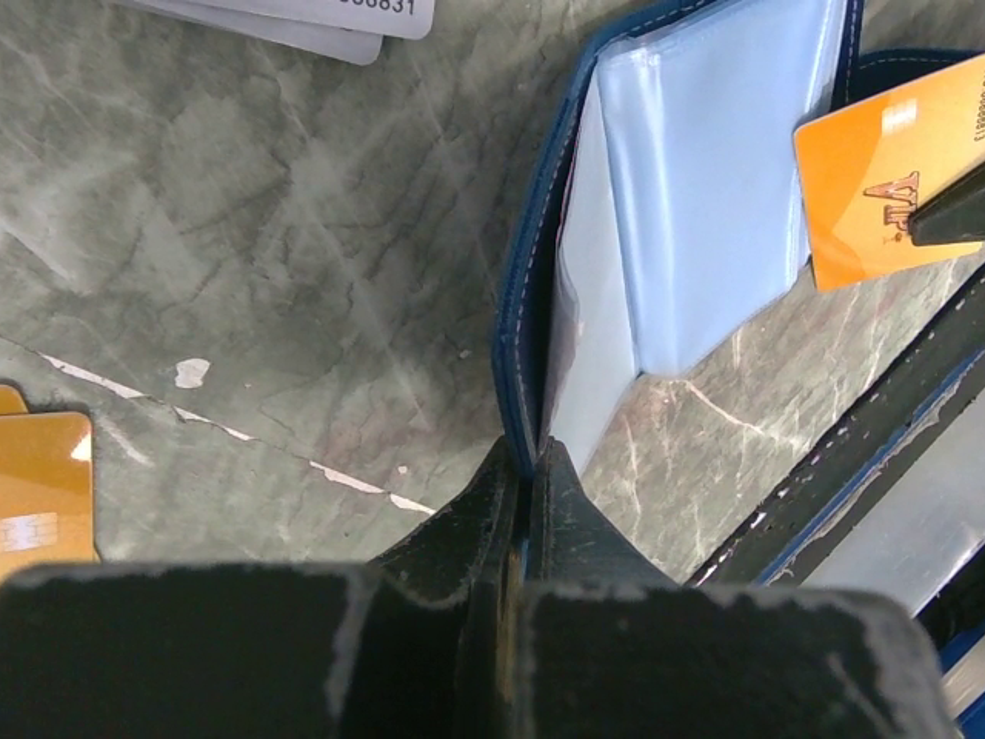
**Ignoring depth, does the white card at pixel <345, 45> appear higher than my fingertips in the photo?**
Yes.

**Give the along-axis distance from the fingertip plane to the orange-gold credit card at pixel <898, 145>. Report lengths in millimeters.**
Close to 83 mm.

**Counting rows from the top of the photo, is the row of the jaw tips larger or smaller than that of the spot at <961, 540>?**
The row number is smaller for the jaw tips.

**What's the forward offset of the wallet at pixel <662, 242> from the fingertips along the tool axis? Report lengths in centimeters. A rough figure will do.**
5 cm in the pointing direction.

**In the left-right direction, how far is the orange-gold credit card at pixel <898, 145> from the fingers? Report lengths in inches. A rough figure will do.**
4 in right to line up with the orange-gold credit card at pixel <898, 145>.

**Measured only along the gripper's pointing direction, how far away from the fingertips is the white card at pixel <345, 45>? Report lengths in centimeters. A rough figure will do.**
That'd be 3 cm.

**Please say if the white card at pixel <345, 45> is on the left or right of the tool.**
Left, no doubt.

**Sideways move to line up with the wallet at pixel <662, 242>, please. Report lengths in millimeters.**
About 30 mm right, I think.

